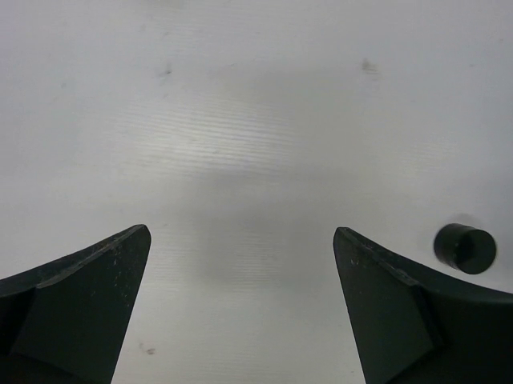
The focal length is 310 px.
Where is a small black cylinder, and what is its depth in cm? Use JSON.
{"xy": [467, 248], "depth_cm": 29.9}
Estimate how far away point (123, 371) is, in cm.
31.2
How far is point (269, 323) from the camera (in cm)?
31.9
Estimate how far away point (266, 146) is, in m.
0.30
